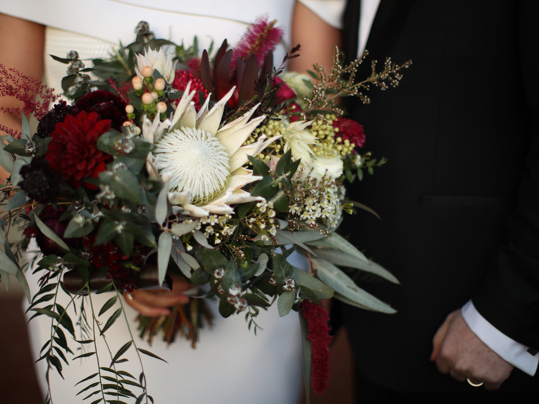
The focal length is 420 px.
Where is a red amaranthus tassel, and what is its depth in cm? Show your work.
Pixel: (317, 344)
Edge pixels: (314, 303), (323, 393)
Size in the image = sqrt((323 - 314)**2 + (393 - 303)**2) = 90 px
Physical size ~ 13.9 cm
Distance from the camera = focal length * physical size / size in the image = 420 * 13.9 / 90 = 64.9 cm
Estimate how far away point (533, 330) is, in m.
0.79
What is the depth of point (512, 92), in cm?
87.3
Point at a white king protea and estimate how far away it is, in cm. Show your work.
Pixel: (204, 155)
Edge pixels: (177, 106), (233, 211)
Size in the image = sqrt((233 - 177)**2 + (211 - 106)**2) = 119 px
Physical size ~ 16.2 cm
Distance from the camera = focal length * physical size / size in the image = 420 * 16.2 / 119 = 57.2 cm
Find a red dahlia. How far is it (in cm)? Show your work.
Pixel: (78, 147)
Edge pixels: (68, 182), (87, 113)
Size in the image = sqrt((87 - 68)**2 + (182 - 113)**2) = 72 px
Physical size ~ 8.8 cm
Distance from the camera = focal length * physical size / size in the image = 420 * 8.8 / 72 = 51.3 cm
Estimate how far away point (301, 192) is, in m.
0.61
